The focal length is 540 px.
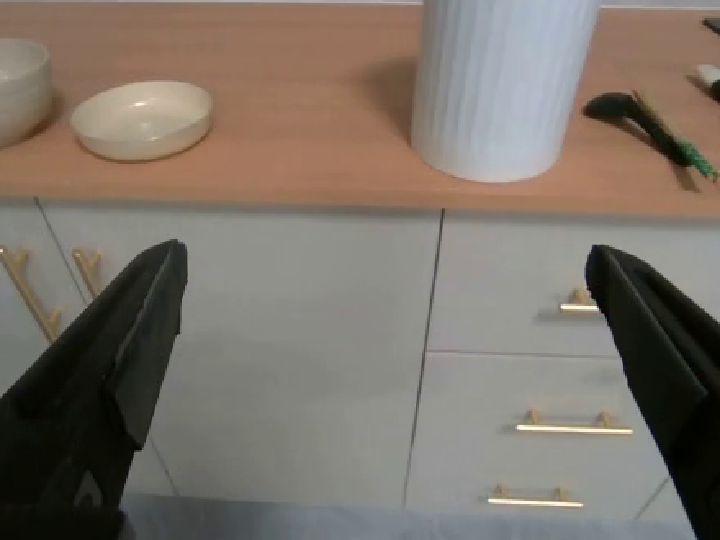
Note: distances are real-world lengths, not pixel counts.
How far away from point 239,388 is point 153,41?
0.490m

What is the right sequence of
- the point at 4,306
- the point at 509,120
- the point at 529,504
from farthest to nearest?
the point at 529,504 → the point at 4,306 → the point at 509,120

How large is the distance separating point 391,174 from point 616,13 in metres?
0.585

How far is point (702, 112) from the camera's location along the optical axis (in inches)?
22.44

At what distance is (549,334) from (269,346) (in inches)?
12.16

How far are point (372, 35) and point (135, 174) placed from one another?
43.7 cm

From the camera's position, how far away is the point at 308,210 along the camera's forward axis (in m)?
0.472

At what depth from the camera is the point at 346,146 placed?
499mm

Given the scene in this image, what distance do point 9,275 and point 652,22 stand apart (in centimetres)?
89.5

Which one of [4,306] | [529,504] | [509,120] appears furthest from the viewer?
[529,504]

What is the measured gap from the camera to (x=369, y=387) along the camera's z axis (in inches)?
25.71

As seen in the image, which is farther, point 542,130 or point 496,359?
point 496,359

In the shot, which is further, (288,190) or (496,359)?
(496,359)

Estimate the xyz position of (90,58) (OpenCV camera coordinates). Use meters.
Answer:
(-0.347, -0.274, 0.682)

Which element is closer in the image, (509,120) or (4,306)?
(509,120)

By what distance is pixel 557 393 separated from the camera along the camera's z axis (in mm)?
654

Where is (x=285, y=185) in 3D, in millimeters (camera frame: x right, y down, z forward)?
(-62, -70, 447)

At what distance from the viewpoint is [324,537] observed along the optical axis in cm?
95.4

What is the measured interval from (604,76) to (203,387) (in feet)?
2.022

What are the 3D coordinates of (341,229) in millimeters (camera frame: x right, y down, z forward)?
(-17, -37, 488)

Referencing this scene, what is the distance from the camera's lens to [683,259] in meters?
0.503

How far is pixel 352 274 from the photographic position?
525mm

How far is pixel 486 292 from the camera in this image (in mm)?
537
